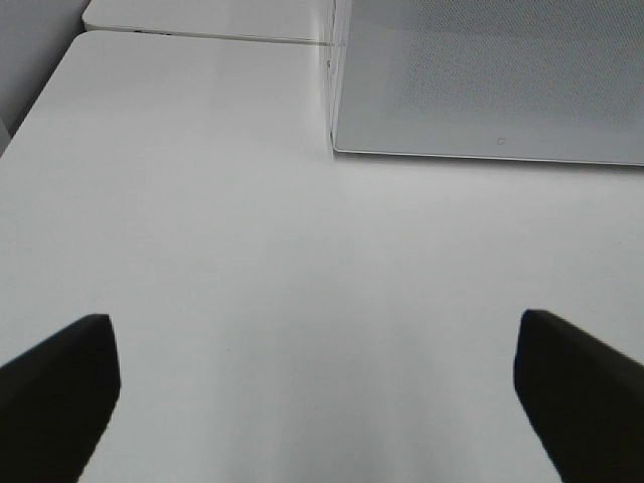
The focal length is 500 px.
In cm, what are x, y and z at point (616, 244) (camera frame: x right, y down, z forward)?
(26.7, 2.2, 45.2)

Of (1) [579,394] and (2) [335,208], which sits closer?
(1) [579,394]

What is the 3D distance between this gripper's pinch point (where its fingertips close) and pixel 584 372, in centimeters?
5.6

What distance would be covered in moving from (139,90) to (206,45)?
122mm

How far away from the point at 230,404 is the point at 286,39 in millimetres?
496

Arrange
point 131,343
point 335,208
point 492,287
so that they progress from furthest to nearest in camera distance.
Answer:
1. point 335,208
2. point 492,287
3. point 131,343

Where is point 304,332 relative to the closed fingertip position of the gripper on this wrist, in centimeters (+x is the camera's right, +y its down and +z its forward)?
(-1.2, 5.6, 26.3)

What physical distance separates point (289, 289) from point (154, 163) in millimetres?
207

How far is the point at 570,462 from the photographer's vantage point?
0.332ft

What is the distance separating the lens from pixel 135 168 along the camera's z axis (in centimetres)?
50.0

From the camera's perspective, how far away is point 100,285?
40.6cm

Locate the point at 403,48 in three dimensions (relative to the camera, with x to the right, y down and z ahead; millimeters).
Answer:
(70, -144, 419)

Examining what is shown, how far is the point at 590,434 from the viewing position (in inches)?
3.69

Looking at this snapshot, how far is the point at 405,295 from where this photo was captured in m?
0.409

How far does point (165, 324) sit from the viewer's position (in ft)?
1.261

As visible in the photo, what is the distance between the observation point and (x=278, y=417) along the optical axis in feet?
1.117

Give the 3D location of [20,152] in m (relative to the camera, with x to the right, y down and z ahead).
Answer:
(-0.305, -0.068, 0.511)

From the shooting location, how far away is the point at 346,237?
17.65 inches

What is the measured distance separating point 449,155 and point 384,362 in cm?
23.5

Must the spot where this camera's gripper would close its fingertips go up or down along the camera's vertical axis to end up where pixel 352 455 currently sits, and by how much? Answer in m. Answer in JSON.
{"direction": "down", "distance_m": 0.122}

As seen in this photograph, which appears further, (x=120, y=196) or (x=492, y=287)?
(x=120, y=196)

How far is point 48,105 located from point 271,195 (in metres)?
0.292

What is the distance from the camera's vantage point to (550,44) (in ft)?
1.358

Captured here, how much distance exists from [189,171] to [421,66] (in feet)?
0.799

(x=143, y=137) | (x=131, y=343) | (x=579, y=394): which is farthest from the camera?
(x=143, y=137)

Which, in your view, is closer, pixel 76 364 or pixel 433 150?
pixel 76 364

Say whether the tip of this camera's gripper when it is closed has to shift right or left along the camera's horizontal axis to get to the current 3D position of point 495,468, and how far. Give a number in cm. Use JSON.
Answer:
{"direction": "right", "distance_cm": 11.3}
